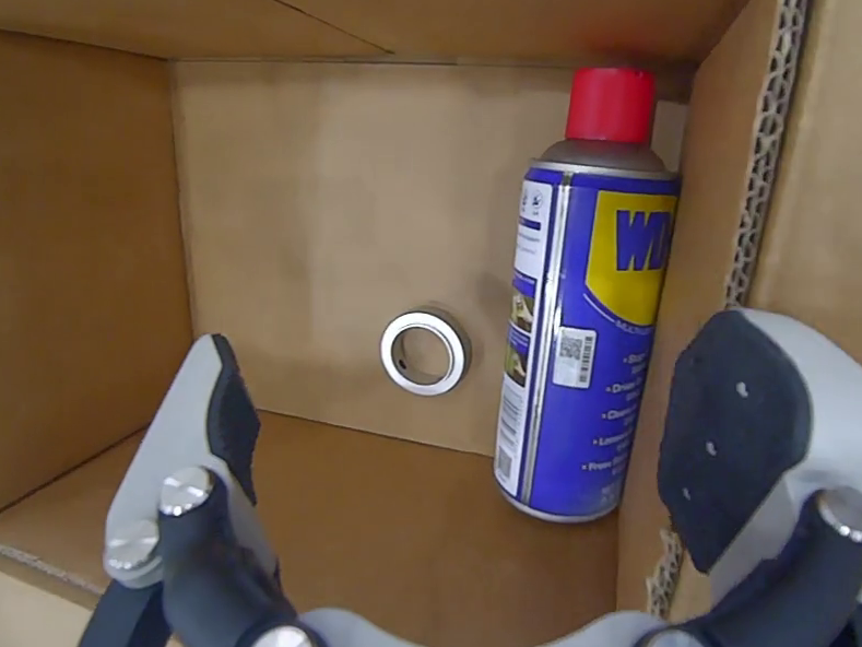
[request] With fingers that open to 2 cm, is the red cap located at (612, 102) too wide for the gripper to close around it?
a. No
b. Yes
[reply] b.
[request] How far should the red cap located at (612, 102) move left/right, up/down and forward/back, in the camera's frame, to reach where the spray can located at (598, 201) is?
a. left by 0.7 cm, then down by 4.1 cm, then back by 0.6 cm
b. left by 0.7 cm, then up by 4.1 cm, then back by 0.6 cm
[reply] a.
